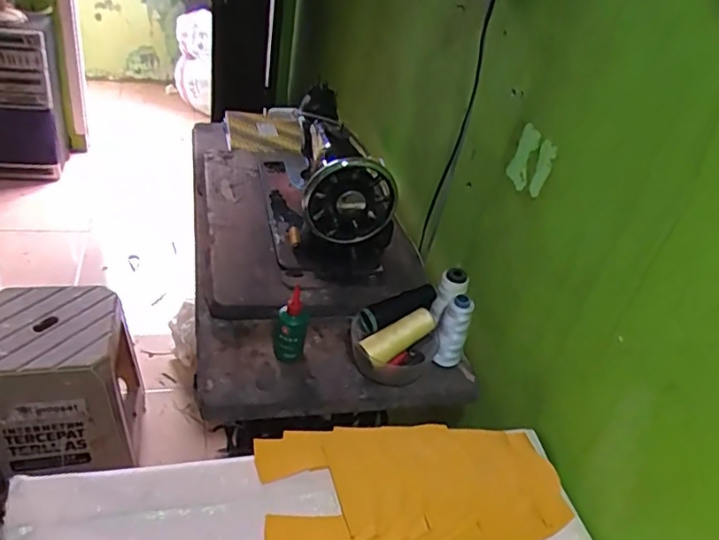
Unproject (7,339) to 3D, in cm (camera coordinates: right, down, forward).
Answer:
(-72.6, 14.2, 121.5)

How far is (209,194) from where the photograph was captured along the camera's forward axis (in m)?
1.10

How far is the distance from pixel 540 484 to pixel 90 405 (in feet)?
3.06

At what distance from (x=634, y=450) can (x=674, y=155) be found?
30.0cm

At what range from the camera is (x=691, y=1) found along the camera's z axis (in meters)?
0.56

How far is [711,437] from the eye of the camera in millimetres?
529

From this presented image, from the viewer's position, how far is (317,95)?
108.7 cm

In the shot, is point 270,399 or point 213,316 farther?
point 213,316

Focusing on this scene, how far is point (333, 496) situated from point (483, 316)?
410 mm

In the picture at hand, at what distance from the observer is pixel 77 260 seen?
2091 mm

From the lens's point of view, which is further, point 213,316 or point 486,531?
point 213,316

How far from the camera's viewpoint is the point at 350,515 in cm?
64.3

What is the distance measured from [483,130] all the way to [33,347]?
0.99 m

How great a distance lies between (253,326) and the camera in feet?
2.87

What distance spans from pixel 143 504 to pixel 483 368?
56.3cm

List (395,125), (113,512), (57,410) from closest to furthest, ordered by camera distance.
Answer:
(113,512) → (57,410) → (395,125)

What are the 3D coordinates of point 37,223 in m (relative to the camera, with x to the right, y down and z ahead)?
(-1.269, -0.182, 2.323)

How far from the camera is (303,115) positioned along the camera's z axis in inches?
43.53

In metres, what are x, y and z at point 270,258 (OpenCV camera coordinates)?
(-0.154, -0.020, 1.022)

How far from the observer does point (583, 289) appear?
2.301ft

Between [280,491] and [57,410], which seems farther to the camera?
[57,410]

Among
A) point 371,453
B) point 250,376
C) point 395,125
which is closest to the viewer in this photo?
point 371,453

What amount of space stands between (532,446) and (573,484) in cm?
6.4
